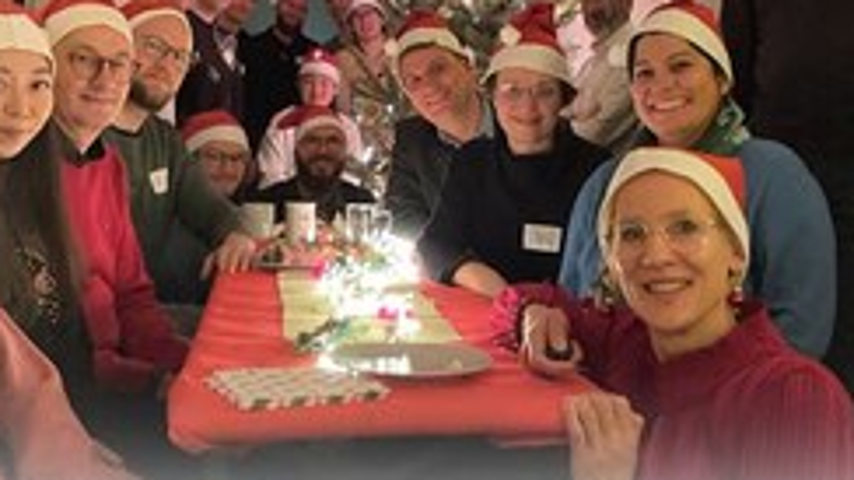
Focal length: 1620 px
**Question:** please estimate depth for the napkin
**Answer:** Approximately 2.45 m.

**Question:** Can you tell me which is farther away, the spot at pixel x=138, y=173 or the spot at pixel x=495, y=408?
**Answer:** I'd go with the spot at pixel x=138, y=173.

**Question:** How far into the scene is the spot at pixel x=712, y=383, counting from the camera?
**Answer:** Roughly 2.42 m from the viewpoint.

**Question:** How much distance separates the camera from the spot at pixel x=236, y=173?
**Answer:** Looks like 3.06 m.

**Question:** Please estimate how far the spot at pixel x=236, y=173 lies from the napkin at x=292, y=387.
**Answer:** About 0.70 m, straight-line.

